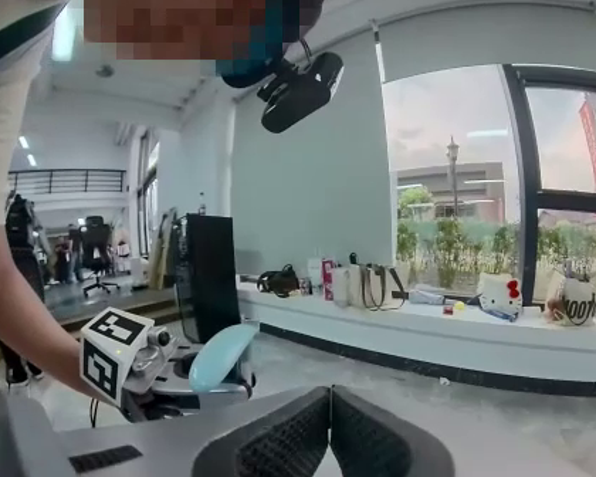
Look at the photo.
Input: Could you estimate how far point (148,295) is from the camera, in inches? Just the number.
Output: 105.1
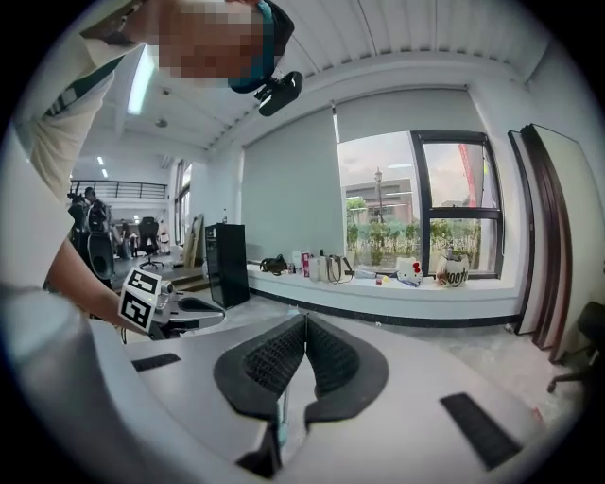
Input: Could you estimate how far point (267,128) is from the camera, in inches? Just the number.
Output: 87.2
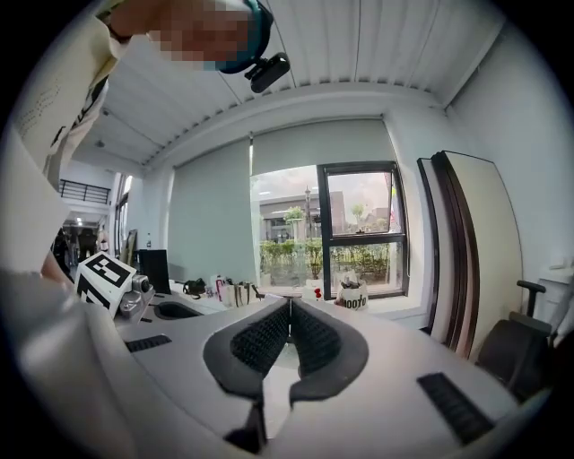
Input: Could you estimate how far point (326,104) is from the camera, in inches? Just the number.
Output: 56.7
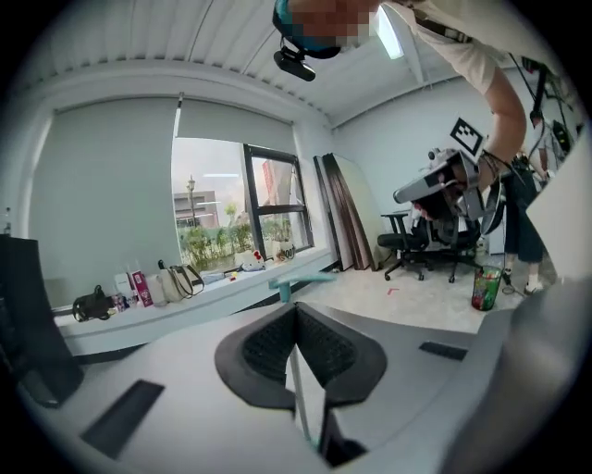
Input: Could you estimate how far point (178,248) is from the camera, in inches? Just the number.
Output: 49.0
